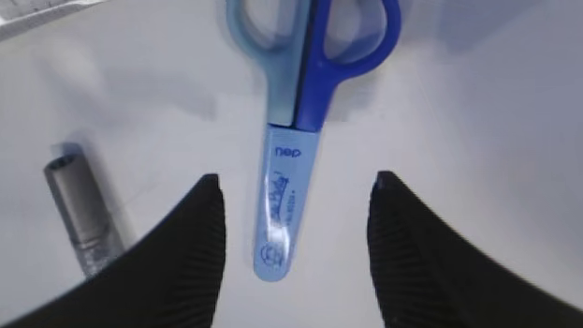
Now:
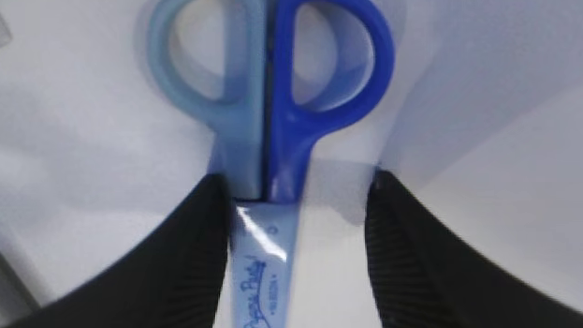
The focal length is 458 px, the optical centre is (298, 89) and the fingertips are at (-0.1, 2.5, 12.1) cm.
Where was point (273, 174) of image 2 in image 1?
[303, 108]
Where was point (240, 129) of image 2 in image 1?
[283, 71]
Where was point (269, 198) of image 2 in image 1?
[297, 126]
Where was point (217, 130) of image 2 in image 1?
[267, 73]
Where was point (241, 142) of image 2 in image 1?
[282, 81]
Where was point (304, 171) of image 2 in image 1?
[326, 108]
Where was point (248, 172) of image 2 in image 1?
[284, 105]
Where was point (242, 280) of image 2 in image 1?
[269, 191]
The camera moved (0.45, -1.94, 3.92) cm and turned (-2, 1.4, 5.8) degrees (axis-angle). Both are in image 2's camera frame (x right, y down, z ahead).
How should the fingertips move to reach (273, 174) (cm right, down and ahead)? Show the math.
Same point in image 1: (303, 108)
Lens distortion: small
With the camera's turn undone = (303, 108) rotated by (2, -1.4, -5.8) degrees = (293, 92)
Parallax in y = 92 - 174 = -82 px
Pixels from centre = 92 - 89 = 3 px
Depth = (focal length * move down - pixels from centre * move ahead) / parallax = (458 * (-1.94) - 3 * 3.92) / (-82) = (-888.52 - 11.76) / (-82) = -900.28 / (-82) = 11.0 cm
Right of the camera = (x - centre x) * depth / focal length = (273 - 298) * 11.0 / 458 = -0.6 cm
Down from the camera = (y - centre y) * depth / focal length = (174 - 89) * 11.0 / 458 = 2.0 cm
Offset = (right, down, depth) - fingertips = (-0.6, 2.0, 11.0) - (-0.1, 2.5, 12.1) = (-0.5, -0.5, -1.1) cm
Between the fingers? yes
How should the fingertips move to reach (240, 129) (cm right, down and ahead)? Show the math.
Same point in image 1: (283, 71)
Lens distortion: small
With the camera's turn undone = (283, 71) rotated by (2, -1.4, -5.8) degrees = (269, 57)
Parallax in y = 57 - 129 = -72 px
Pixels from centre = 57 - 89 = -32 px
Depth = (focal length * move down - pixels from centre * move ahead) / parallax = (458 * (-1.94) - (-32) * 3.92) / (-72) = (-888.52 - (-125.44)) / (-72) = -763.08 / (-72) = 10.6 cm
Right of the camera = (x - centre x) * depth / focal length = (240 - 298) * 10.6 / 458 = -1.3 cm
Down from the camera = (y - centre y) * depth / focal length = (129 - 89) * 10.6 / 458 = 0.9 cm
Offset = (right, down, depth) - fingertips = (-1.3, 0.9, 10.6) - (-0.1, 2.5, 12.1) = (-1.2, -1.6, -1.5) cm
Between the fingers? no
